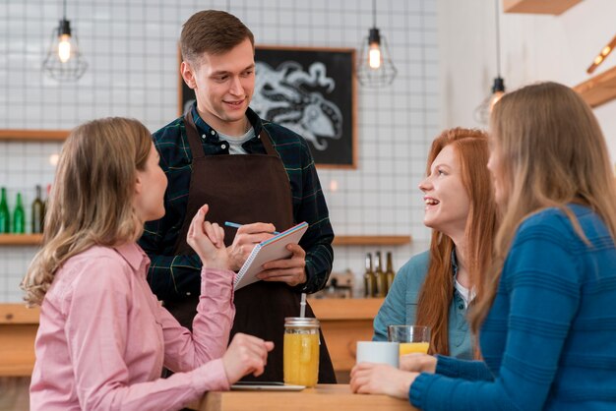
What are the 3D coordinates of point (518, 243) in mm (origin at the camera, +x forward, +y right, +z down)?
(1462, 330, 60)

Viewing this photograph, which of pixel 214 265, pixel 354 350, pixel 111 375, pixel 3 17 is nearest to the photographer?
pixel 111 375

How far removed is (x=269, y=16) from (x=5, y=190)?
1847mm

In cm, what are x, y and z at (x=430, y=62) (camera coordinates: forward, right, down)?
(576, 76, -89)

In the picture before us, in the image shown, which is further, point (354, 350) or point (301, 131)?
point (301, 131)

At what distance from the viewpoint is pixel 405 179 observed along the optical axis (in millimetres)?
5695

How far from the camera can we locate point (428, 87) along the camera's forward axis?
227 inches

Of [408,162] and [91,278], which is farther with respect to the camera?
[408,162]

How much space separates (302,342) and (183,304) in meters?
0.57

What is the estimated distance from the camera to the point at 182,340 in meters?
1.96

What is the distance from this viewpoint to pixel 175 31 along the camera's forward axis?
5.52 m

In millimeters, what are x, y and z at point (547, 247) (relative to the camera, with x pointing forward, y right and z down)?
(1431, 369, 64)

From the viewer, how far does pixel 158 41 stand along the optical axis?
5.50 meters

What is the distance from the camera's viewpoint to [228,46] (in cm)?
232

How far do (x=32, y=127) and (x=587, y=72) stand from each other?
317 centimetres

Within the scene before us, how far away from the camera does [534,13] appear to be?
414 cm

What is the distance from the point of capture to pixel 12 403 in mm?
4098

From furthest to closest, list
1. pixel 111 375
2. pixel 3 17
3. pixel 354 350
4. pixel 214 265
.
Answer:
1. pixel 3 17
2. pixel 354 350
3. pixel 214 265
4. pixel 111 375

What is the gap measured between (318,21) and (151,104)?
3.73 feet

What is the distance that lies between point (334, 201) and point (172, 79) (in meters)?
1.20

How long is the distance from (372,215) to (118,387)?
4.12m

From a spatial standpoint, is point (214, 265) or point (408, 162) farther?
point (408, 162)

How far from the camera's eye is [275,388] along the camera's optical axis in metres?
1.65
